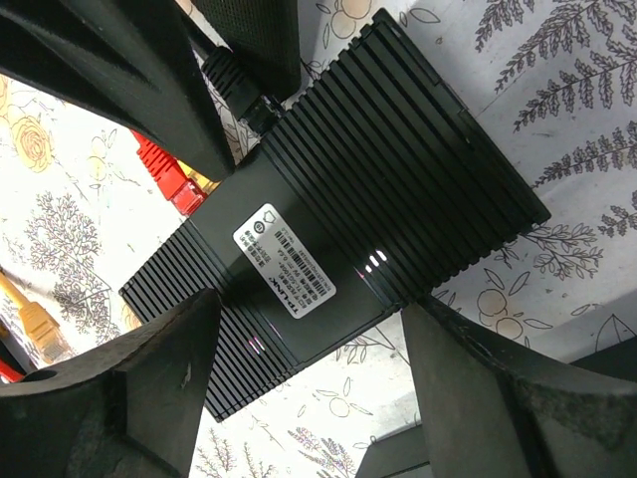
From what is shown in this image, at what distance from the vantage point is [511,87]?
12.4 centimetres

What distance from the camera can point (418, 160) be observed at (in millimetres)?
115

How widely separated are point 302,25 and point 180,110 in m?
0.06

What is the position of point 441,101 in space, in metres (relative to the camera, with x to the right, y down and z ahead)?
(0.031, -0.034, 0.108)

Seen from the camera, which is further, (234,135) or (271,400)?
(271,400)

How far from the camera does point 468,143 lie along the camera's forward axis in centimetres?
10.8

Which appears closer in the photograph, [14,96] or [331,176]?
[331,176]

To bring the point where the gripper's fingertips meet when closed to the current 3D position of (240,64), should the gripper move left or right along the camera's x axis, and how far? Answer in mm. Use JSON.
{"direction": "left", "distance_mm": 21}

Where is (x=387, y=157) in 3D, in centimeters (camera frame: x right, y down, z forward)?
(1.8, -2.2, 11.6)

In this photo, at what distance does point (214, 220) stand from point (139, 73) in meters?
0.06

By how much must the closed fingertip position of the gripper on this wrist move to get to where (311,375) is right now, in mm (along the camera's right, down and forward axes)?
(0, 37, 30)

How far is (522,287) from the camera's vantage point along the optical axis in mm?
137

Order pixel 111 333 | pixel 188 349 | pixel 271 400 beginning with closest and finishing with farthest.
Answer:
pixel 188 349 < pixel 271 400 < pixel 111 333

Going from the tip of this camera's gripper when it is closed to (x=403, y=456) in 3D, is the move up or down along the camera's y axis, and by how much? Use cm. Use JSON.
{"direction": "down", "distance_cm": 5.7}

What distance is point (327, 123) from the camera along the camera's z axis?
0.12 m

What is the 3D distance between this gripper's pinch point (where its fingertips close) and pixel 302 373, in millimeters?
48

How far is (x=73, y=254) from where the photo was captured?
21.7cm

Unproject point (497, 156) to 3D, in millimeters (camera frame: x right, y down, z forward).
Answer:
(44, -20, 107)

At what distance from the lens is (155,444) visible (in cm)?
8.9

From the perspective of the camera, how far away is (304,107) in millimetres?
121

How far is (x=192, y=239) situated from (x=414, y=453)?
0.11 metres

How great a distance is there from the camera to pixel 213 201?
143 millimetres

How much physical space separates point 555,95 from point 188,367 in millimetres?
125

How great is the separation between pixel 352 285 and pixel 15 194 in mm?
197

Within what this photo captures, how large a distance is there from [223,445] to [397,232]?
0.507 ft

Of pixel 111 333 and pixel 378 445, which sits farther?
pixel 111 333

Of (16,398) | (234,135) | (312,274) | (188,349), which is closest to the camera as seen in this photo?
(16,398)
